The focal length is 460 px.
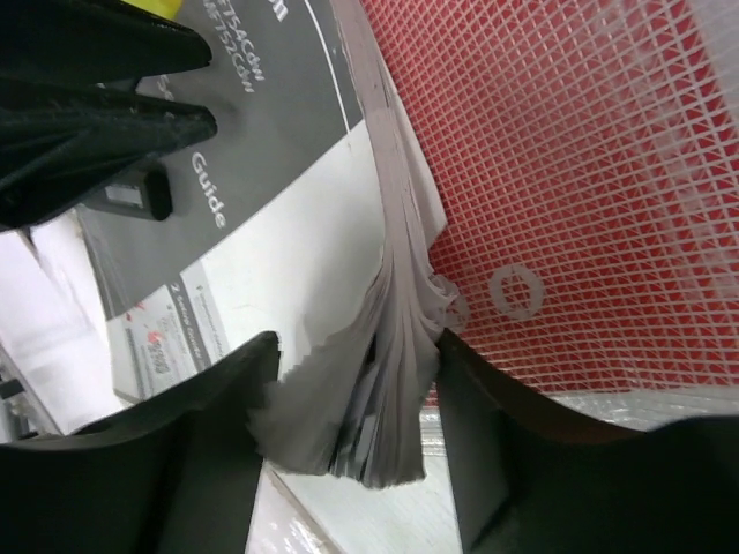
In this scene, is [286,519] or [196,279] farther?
[286,519]

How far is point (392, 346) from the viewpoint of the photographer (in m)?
0.11

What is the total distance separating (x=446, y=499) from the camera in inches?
7.35

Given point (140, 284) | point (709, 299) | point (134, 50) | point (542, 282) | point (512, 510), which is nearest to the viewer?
point (512, 510)

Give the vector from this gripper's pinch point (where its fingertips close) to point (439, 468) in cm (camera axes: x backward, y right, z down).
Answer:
(-3.3, 3.2, 5.6)

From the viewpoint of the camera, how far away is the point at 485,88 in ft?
0.40

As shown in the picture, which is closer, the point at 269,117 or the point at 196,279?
the point at 269,117

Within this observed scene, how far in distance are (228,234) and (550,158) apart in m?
0.13

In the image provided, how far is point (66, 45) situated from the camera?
146mm

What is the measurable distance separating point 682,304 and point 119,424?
0.12 meters

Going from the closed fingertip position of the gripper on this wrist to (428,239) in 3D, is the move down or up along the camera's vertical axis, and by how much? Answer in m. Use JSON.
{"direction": "up", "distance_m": 0.032}

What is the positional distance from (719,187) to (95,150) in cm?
17.7

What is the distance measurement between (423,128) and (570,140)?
0.143 feet

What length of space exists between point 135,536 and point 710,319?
0.407ft

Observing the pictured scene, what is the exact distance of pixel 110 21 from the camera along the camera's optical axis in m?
0.14

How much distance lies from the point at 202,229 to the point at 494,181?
0.449ft

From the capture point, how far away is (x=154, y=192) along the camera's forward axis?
0.689 feet

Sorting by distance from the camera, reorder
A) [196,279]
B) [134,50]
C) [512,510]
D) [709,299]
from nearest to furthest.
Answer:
[512,510], [709,299], [134,50], [196,279]

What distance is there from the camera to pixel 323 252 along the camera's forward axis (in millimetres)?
158

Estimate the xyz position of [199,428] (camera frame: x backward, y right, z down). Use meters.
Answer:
(-0.082, -0.031, 0.027)

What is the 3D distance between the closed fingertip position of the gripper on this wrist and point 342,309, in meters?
0.01

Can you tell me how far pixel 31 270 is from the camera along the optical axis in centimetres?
46.9

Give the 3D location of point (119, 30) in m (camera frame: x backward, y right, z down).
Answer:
(-0.144, -0.081, -0.080)

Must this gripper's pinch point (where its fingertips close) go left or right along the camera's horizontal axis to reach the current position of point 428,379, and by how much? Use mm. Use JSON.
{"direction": "right", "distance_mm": 20}

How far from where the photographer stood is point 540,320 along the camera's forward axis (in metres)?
0.13

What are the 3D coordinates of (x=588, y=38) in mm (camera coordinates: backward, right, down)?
(-103, 49, -55)

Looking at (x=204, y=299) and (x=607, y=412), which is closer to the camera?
(x=607, y=412)
